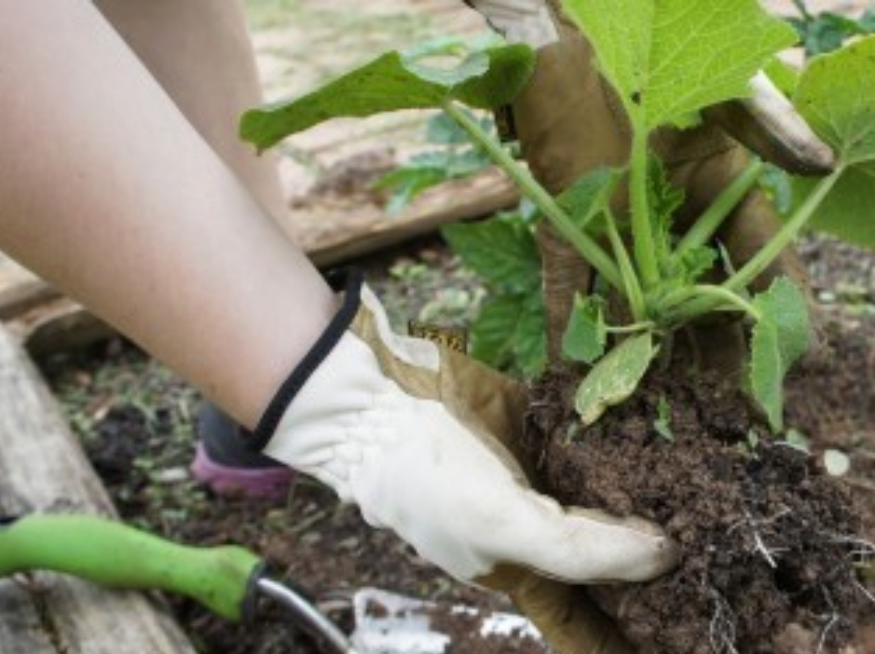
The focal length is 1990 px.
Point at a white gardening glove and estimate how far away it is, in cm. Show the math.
Position in the image: (440, 456)
Edges: (300, 367), (641, 579)
Span in pixels = √((641 − 300)² + (579 − 367)²) = 402 px
True span ≈ 16.7 cm
Distance = focal length × true span / span in pixels = 1990 × 16.7 / 402 = 82.7 cm
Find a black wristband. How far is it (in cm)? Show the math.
Position in the image: (311, 356)
Edges: (255, 451), (359, 269)
Span in pixels = √((359 − 255)² + (451 − 269)²) = 210 px
True span ≈ 9.0 cm
Distance = focal length × true span / span in pixels = 1990 × 9.0 / 210 = 85.3 cm
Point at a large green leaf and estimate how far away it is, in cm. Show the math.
Position in the image: (395, 90)
Edges: (239, 124), (535, 62)
Span in pixels = √((535 − 239)² + (124 − 62)²) = 302 px
True span ≈ 12.5 cm
Distance = focal length × true span / span in pixels = 1990 × 12.5 / 302 = 82.4 cm
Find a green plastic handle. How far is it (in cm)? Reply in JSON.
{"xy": [113, 557], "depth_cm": 99.3}
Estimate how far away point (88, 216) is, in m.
0.772
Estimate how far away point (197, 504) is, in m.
1.164
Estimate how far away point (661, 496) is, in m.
0.824
